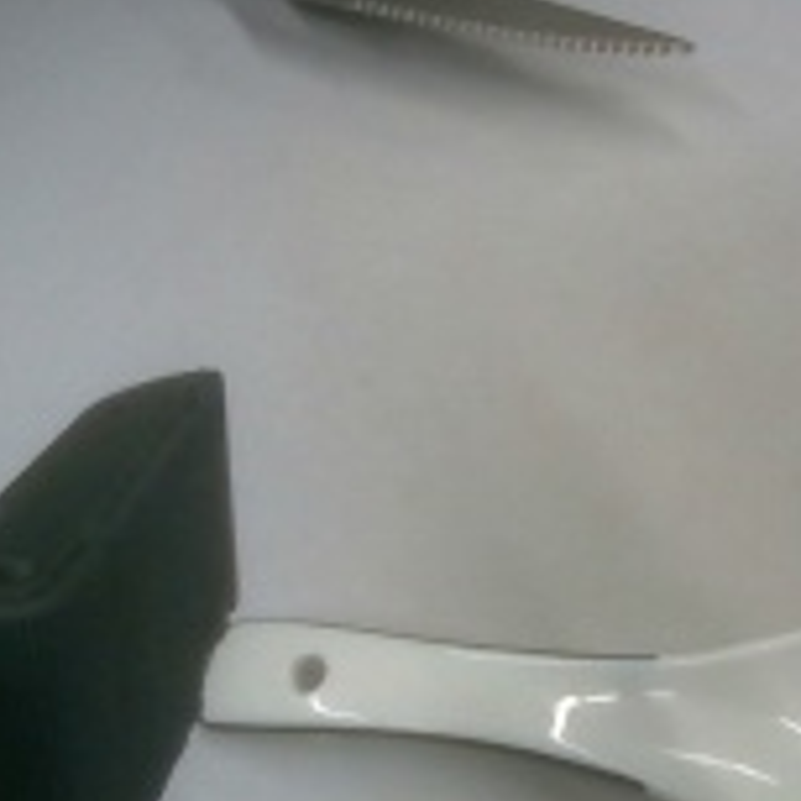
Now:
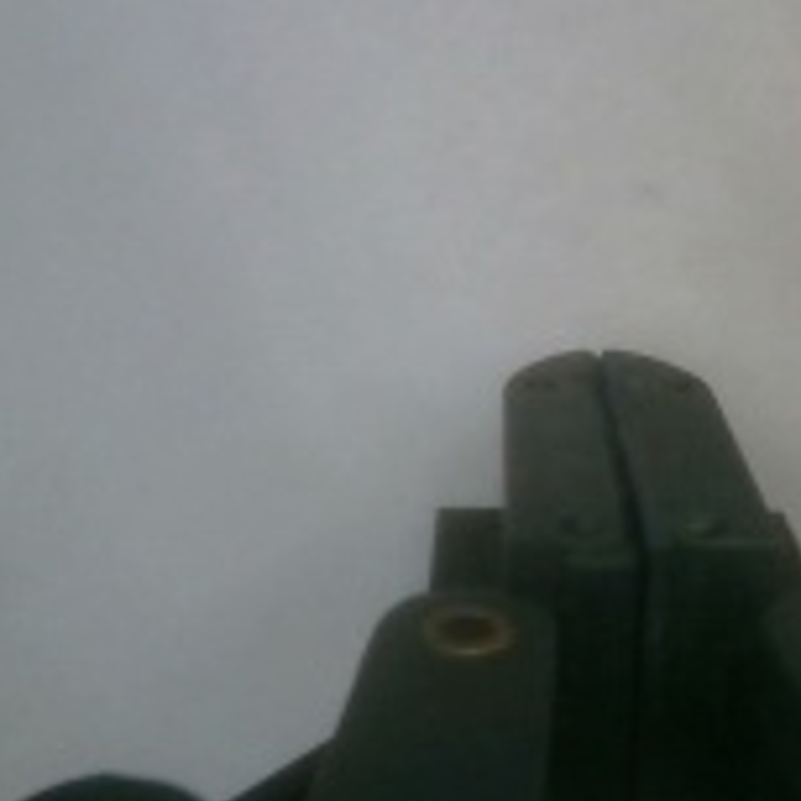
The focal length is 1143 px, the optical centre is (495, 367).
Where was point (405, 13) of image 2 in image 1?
[209, 290]
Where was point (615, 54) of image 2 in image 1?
[341, 302]
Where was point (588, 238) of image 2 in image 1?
[328, 415]
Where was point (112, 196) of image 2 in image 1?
[23, 425]
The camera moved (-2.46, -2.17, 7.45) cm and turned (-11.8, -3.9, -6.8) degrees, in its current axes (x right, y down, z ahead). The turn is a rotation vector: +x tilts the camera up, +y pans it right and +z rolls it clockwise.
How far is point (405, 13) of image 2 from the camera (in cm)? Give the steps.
Match in image 1: (209, 290)
Lens distortion: small
With the camera's turn undone = (209, 290) rotated by (11.8, 3.9, 6.8) degrees = (307, 20)
Parallax in x = 307 - 405 = -98 px
Pixels from centre = 307 - 495 = -188 px
Depth = (focal length * move right - pixels from centre * move ahead) / parallax = (1143 * (-2.46) - (-188) * 7.45) / (-98) = (-2811.78 - (-1400.6)) / (-98) = -1411.18 / (-98) = 14.4 cm
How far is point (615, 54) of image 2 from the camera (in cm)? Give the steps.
Match in image 1: (341, 302)
Lens distortion: small
With the camera's turn undone = (341, 302) rotated by (11.8, 3.9, 6.8) degrees = (439, 47)
Parallax in x = 439 - 615 = -176 px
Pixels from centre = 439 - 495 = -56 px
Depth = (focal length * move right - pixels from centre * move ahead) / parallax = (1143 * (-2.46) - (-56) * 7.45) / (-176) = (-2811.78 - (-417.2)) / (-176) = -2394.58 / (-176) = 13.6 cm
